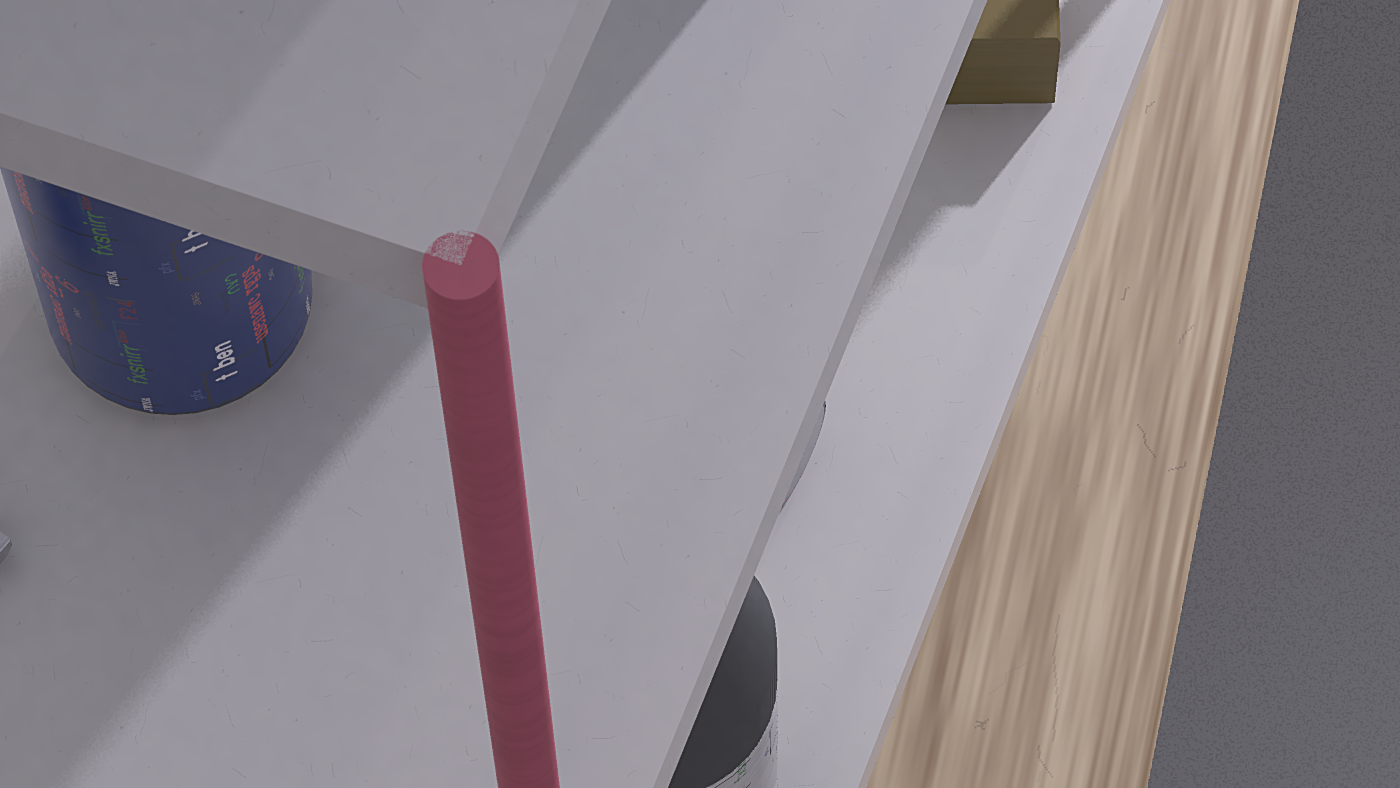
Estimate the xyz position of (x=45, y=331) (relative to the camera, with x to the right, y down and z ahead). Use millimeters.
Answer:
(-130, -12, 969)

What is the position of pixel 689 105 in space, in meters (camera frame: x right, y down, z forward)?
(-0.002, -0.059, 0.990)

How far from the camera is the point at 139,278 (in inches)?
35.57

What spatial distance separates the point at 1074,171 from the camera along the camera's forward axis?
4.352 feet

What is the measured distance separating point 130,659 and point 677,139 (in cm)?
15.5

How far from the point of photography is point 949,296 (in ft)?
4.299

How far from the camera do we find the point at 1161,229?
1.337 m

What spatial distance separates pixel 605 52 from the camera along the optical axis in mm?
995

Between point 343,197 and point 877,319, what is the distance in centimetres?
67.8

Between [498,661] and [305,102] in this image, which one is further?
[498,661]

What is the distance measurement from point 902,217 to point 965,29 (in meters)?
0.321

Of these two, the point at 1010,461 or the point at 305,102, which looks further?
the point at 1010,461

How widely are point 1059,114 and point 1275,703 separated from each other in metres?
0.941

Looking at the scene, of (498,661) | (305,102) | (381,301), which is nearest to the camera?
(305,102)

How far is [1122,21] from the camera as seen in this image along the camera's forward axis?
1347mm

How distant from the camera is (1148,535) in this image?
1.297 meters

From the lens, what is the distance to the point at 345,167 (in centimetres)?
63.8

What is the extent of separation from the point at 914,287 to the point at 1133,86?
0.091m

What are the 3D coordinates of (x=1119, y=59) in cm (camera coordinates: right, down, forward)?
(11.6, -9.2, 134.2)

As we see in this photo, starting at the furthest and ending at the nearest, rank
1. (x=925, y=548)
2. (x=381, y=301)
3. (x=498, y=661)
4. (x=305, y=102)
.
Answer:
(x=925, y=548), (x=381, y=301), (x=498, y=661), (x=305, y=102)

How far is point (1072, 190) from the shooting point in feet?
4.344

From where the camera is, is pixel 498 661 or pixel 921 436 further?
pixel 921 436

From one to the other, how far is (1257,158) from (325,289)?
1.445 ft
